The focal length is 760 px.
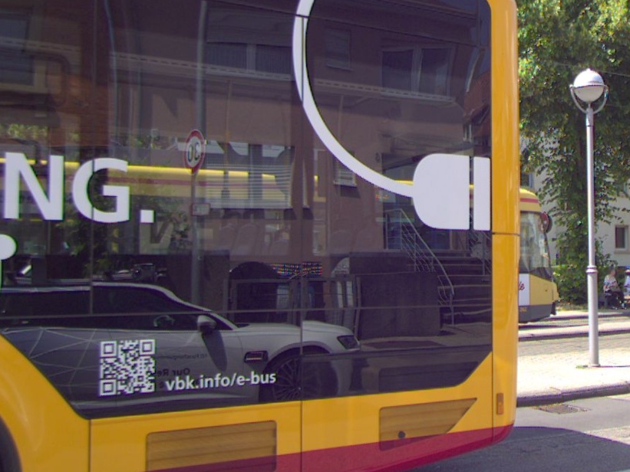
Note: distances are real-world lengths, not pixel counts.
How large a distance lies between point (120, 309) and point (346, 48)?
5.96 ft

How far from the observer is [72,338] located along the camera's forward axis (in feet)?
11.7

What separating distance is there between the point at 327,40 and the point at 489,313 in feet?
5.86

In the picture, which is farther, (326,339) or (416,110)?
(416,110)

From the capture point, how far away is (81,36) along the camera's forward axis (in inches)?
148

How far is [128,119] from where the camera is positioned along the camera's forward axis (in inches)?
228

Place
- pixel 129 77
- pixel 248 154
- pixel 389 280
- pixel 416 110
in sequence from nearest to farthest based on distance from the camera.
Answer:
pixel 389 280 → pixel 416 110 → pixel 129 77 → pixel 248 154

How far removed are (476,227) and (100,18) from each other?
229 centimetres

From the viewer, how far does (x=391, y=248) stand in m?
4.42

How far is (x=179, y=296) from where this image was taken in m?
3.76

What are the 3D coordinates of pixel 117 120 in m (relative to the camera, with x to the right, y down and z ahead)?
(-1.41, -0.81, 5.81)

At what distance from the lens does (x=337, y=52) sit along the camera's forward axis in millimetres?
4206

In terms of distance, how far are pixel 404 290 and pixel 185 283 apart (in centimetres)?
121

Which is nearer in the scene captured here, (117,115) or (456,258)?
(456,258)

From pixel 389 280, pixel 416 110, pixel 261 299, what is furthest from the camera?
pixel 416 110

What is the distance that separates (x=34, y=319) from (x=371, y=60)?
2176mm

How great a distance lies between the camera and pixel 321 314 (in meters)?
4.01

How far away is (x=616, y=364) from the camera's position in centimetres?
884

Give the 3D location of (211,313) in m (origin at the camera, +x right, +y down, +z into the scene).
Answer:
(-0.49, 0.36, 3.79)

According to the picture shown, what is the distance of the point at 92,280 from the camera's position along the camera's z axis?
3594 mm

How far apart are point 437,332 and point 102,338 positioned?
5.98ft

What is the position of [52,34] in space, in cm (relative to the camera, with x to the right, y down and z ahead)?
(-122, -92, 381)
